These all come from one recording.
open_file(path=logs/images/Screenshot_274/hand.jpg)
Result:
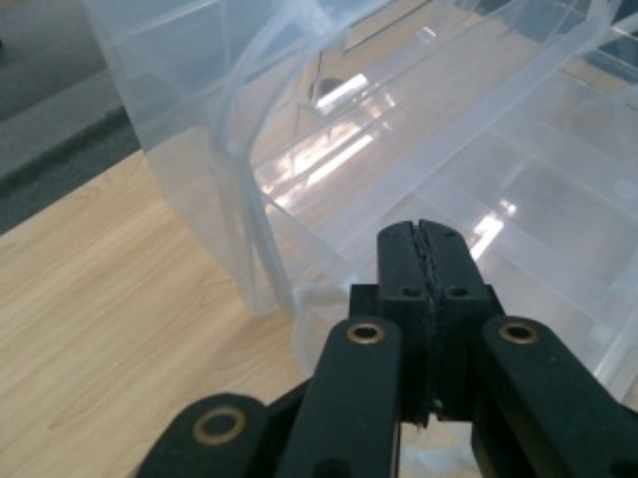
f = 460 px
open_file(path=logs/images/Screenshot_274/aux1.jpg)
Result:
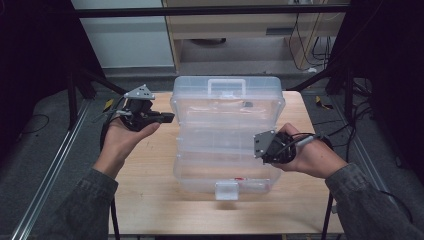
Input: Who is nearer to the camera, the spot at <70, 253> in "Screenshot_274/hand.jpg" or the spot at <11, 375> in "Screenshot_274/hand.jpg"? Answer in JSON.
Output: {"value": "spot at <11, 375> in \"Screenshot_274/hand.jpg\""}
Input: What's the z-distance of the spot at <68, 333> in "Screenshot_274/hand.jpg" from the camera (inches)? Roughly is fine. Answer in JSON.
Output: {"value_in": 15}
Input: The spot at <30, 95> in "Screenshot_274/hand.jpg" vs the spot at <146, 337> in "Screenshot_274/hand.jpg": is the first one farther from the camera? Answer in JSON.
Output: {"value": true}
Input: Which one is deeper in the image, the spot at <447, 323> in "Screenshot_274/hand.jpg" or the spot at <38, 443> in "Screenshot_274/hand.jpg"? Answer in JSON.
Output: {"value": "spot at <38, 443> in \"Screenshot_274/hand.jpg\""}
